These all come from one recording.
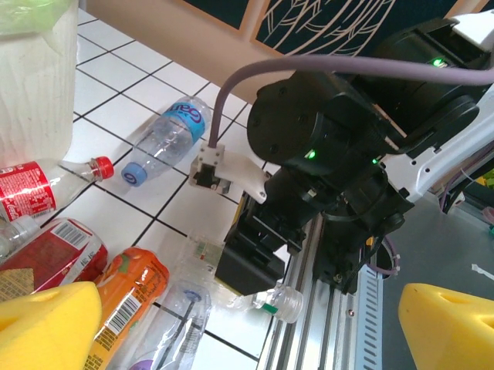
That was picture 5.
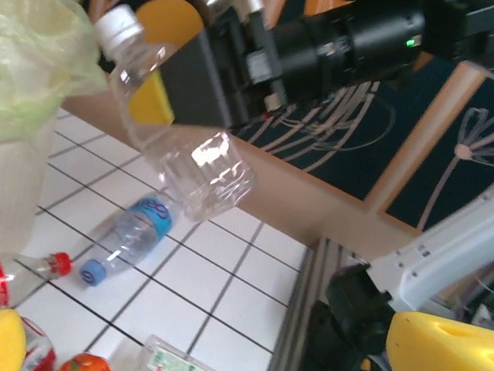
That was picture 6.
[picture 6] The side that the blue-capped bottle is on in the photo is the left.
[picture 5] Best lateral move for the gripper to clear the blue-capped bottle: right.
